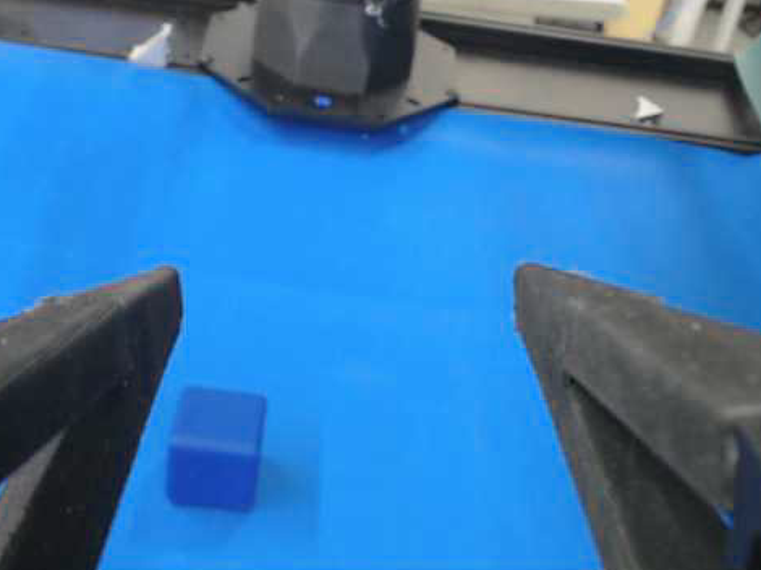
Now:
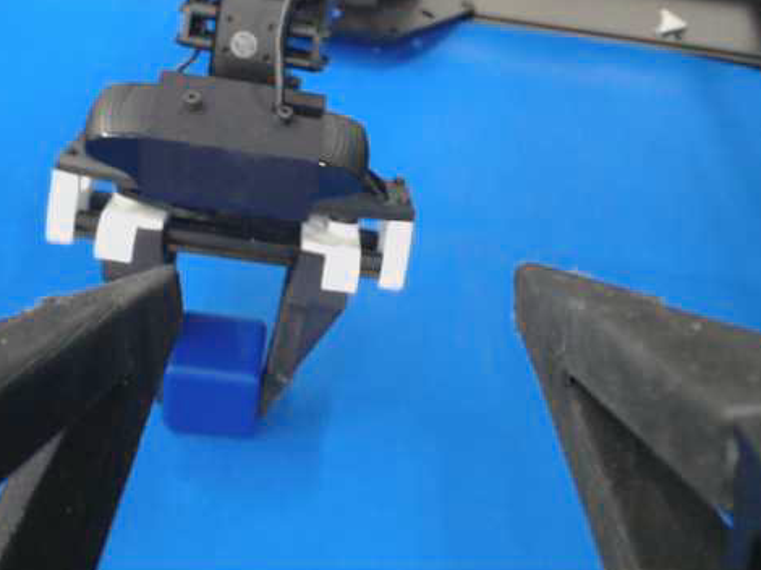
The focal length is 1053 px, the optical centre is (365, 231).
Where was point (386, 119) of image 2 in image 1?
[374, 201]
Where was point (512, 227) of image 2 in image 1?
[498, 304]
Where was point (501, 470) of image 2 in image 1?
[490, 540]
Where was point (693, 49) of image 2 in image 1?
[669, 133]
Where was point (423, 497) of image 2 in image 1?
[414, 567]
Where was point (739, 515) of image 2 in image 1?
on the gripper
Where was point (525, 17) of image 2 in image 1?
[508, 104]
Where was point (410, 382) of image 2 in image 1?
[400, 455]
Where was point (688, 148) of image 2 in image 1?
[667, 227]
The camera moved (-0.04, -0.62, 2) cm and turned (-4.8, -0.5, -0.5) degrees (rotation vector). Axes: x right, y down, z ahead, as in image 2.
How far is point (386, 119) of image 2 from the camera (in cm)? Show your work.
Same point in image 1: (374, 201)
Lens distortion: small
With the camera's turn undone = (374, 201) rotated by (4.8, 0.5, 0.5) degrees = (384, 112)
Parallax in y = 112 - 119 = -7 px, too small to triangulate
Depth by eye ~ 67.9 cm
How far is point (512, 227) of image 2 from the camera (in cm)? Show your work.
Same point in image 1: (498, 304)
Lens distortion: small
With the camera's turn undone = (498, 304) rotated by (4.8, 0.5, 0.5) degrees = (507, 217)
Parallax in y = 217 - 227 = -10 px
Pixels from centre = 217 - 231 = -14 px
Depth = (focal length * move down - pixels from centre * move ahead) / parallax = (1053 * (-0.62) - (-14) * 2) / (-10) = (-652.86 - (-28)) / (-10) = -624.86 / (-10) = 62.5 cm
